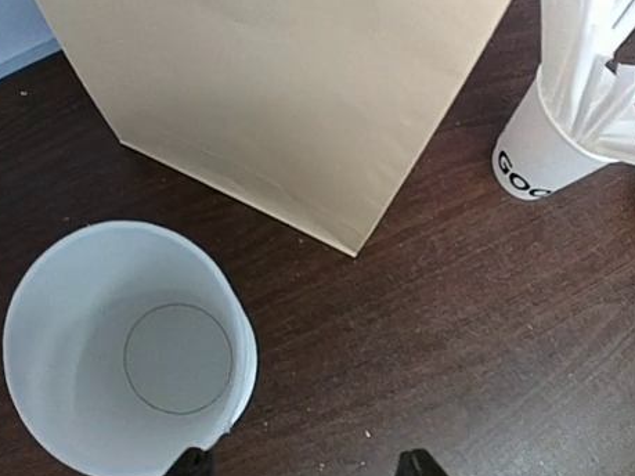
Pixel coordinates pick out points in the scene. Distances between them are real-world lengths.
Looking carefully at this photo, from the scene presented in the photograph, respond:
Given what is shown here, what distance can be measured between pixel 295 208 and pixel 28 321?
0.195 m

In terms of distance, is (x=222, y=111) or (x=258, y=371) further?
(x=258, y=371)

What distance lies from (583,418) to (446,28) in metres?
0.343

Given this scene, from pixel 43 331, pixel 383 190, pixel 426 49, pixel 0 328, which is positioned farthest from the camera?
pixel 0 328

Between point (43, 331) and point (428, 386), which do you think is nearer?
point (43, 331)

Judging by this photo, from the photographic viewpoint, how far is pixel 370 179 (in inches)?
8.61

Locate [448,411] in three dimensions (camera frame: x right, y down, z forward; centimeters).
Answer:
(9.6, 12.6, 31.5)

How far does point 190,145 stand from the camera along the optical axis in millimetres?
290

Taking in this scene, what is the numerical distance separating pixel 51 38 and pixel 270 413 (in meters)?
0.405

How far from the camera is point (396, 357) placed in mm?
324

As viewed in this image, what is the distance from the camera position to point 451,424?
1.027ft

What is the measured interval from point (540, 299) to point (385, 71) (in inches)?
10.87

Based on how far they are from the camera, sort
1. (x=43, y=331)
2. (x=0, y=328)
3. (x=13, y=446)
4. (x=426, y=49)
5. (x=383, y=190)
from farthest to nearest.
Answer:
(x=0, y=328)
(x=13, y=446)
(x=383, y=190)
(x=43, y=331)
(x=426, y=49)

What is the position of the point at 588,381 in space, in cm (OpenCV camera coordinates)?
(22.5, 11.8, 32.9)

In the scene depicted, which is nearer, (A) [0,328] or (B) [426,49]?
(B) [426,49]

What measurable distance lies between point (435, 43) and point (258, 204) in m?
0.233

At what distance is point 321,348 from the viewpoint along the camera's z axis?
0.321 meters

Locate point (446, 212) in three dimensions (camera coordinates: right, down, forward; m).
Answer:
(0.102, -0.020, 0.358)

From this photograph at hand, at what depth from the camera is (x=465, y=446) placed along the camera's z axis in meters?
0.309

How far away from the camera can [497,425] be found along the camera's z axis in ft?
1.033

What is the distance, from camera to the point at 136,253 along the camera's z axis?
0.175 meters

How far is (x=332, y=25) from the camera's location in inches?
5.28

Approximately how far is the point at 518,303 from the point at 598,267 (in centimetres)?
9.2
